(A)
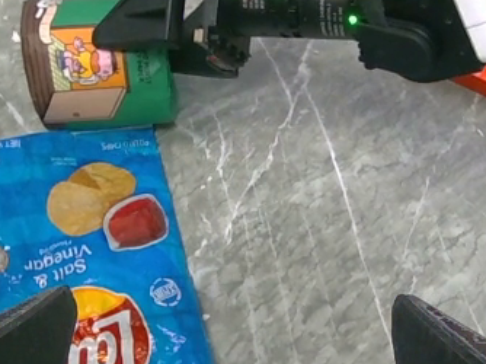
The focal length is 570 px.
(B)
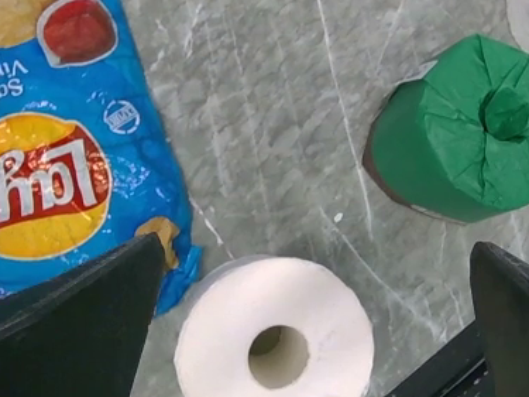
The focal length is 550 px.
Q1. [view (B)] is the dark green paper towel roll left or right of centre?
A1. Right.

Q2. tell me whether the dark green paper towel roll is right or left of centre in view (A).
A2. Left.

